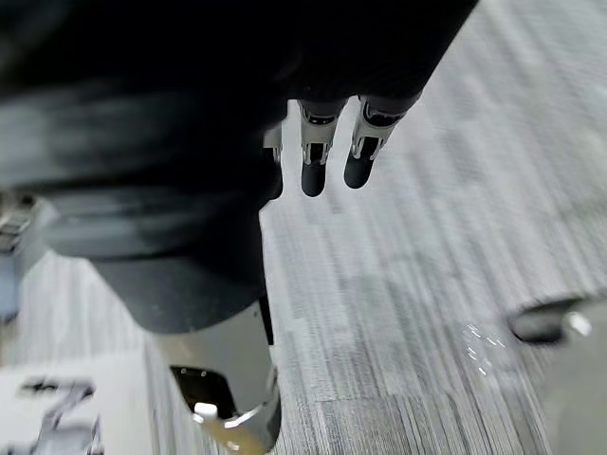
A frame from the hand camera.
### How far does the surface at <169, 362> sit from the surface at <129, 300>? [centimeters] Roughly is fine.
Around 2cm, point to point.

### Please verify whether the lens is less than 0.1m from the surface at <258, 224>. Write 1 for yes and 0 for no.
1

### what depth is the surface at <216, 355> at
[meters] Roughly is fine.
Estimated at 0.07m.

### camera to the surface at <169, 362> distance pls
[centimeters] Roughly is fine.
That's 7cm.

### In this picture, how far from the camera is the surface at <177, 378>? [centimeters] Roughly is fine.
The depth is 7cm.

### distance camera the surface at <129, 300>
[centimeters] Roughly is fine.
The surface at <129, 300> sits about 6cm away.

